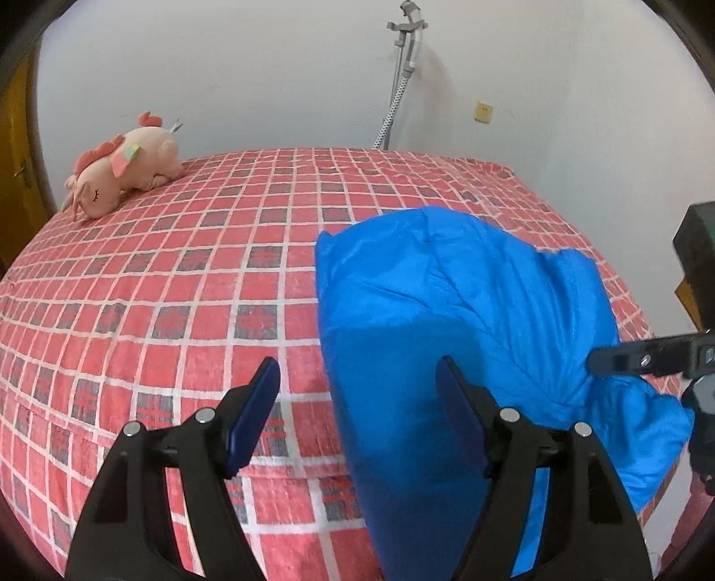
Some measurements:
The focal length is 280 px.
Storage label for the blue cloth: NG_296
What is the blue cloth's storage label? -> The blue cloth's storage label is NG_296.
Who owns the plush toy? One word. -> Unknown
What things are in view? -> A bed with a checked cover, a blue cloth item, a plush toy, a metal stand, a wall plate, part of a door and black gripper parts are in view.
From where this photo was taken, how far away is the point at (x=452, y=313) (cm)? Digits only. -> 15.7
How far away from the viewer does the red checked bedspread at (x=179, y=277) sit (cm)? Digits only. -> 27.4
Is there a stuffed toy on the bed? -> Yes, there is a stuffed toy on the bed.
